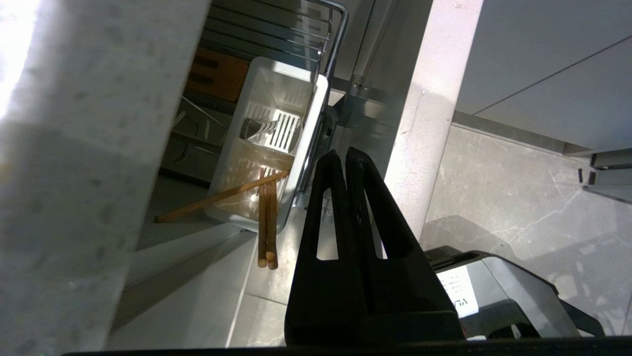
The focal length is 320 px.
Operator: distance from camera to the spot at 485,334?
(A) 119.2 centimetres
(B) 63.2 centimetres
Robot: (B) 63.2 centimetres
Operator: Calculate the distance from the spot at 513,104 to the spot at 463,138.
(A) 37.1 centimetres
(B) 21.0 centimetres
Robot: (B) 21.0 centimetres
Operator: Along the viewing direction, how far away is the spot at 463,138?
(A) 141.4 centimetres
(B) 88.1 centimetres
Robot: (B) 88.1 centimetres
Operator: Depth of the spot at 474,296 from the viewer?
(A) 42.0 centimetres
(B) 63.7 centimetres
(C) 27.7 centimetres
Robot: (B) 63.7 centimetres
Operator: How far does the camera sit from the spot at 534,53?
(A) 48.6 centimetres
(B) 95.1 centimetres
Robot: (A) 48.6 centimetres
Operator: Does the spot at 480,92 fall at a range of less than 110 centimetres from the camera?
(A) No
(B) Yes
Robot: (B) Yes
